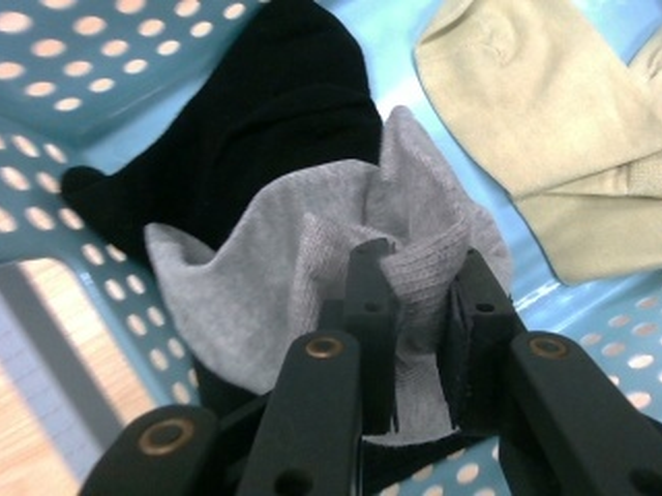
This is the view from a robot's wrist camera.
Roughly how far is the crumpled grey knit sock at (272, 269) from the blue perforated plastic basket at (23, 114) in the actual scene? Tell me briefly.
About 10.9 centimetres.
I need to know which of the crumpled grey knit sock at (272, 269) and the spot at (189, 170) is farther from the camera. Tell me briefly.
The spot at (189, 170).
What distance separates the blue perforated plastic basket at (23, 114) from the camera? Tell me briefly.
Approximately 17.2 centimetres.
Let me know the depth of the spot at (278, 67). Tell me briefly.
Roughly 18.6 centimetres from the viewpoint.
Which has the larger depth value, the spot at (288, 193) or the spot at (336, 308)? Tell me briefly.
The spot at (288, 193) is the farther one.
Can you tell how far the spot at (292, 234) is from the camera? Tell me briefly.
Depth: 16.3 centimetres.
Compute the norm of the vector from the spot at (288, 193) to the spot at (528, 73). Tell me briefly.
I get 12.6 centimetres.
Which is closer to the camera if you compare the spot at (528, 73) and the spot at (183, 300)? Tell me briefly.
Pretty sure it's the spot at (183, 300).
